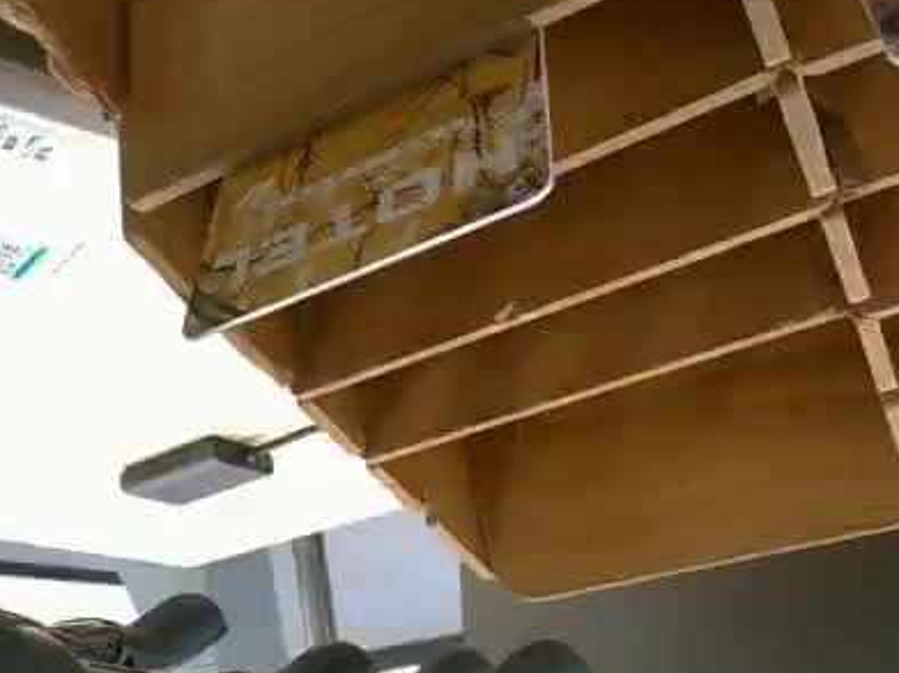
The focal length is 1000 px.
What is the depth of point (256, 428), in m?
0.507
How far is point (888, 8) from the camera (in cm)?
10.6
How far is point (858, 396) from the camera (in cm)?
22.4
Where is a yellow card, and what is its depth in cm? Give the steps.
Pixel: (382, 200)
Endpoints: (202, 264), (547, 112)
Apparent size = √((547 − 202)² + (264 − 112)²) = 377 px
True size ≈ 5.4 cm
Depth = focal length × true size ÷ apparent size = 1000 × 5.4 ÷ 377 = 14.3 cm
